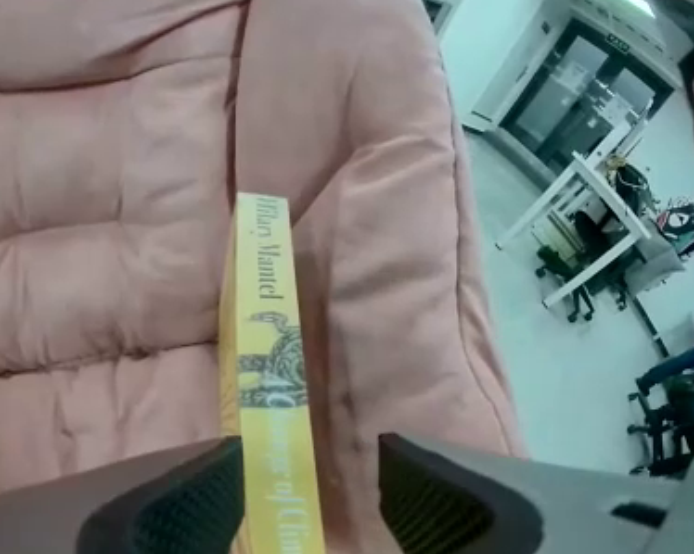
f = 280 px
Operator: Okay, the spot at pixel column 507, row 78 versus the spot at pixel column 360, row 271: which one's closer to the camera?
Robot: The spot at pixel column 360, row 271.
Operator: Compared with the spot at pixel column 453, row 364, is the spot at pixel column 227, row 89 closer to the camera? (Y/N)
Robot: N.
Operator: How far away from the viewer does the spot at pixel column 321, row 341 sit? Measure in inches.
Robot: About 7.1 inches.
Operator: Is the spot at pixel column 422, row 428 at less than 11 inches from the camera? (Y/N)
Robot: Y.
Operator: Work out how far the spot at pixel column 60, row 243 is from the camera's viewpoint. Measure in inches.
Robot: About 7.6 inches.
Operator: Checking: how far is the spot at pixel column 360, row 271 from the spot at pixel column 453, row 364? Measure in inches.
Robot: About 3.2 inches.
